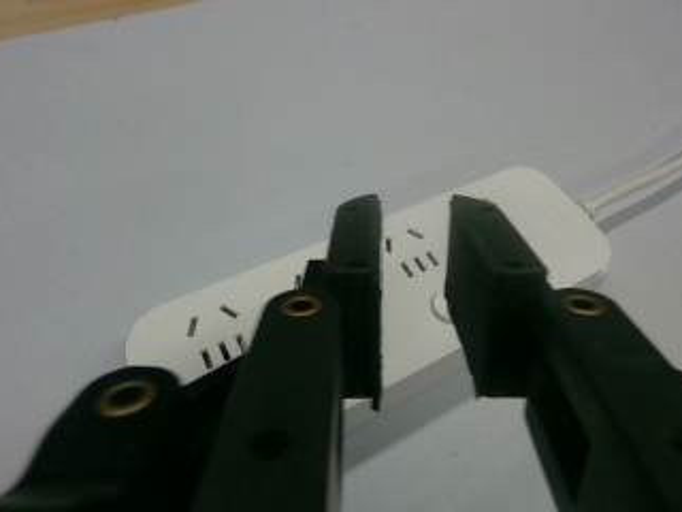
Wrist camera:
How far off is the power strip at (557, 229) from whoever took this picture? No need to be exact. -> Approximately 21 centimetres
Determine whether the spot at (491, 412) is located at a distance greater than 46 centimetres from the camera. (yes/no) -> No
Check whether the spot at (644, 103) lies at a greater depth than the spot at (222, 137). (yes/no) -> Yes
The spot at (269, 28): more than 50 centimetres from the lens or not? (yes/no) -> No
